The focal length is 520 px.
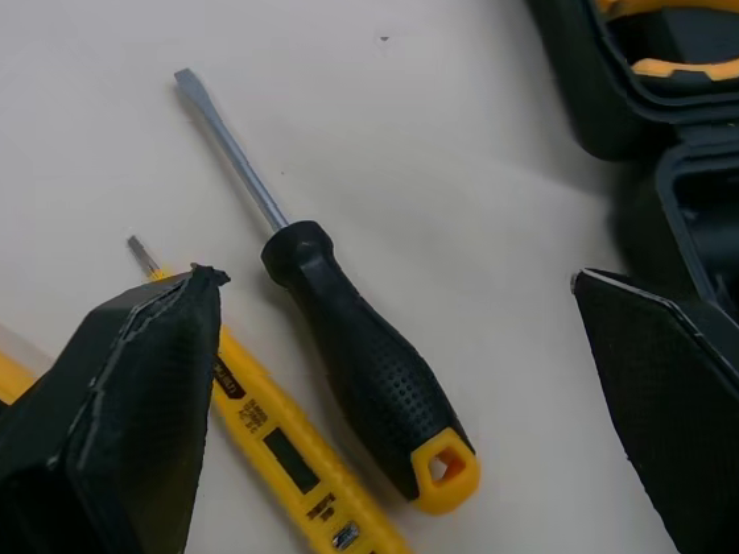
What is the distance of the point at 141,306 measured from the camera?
7.0 centimetres

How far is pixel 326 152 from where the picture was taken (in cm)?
19.0

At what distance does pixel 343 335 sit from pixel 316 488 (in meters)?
0.043

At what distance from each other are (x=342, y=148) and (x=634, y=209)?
0.105 metres

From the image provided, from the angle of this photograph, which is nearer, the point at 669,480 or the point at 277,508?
the point at 669,480

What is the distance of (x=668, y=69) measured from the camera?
177 mm

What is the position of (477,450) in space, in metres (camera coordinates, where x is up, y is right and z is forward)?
(-0.052, 0.032, 0.156)

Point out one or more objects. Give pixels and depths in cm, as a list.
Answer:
- black-handled screwdriver (347, 356): 15.1 cm

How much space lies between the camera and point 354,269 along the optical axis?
17.7 centimetres

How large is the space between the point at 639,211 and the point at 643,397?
4.53 inches

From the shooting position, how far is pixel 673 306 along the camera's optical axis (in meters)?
0.071

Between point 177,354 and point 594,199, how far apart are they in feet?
0.519

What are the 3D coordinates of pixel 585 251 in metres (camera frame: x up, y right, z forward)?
(0.009, 0.074, 0.177)

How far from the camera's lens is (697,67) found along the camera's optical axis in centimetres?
17.8

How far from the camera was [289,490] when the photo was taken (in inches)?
5.74

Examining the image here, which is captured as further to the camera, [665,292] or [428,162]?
[428,162]

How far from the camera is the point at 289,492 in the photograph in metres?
0.146
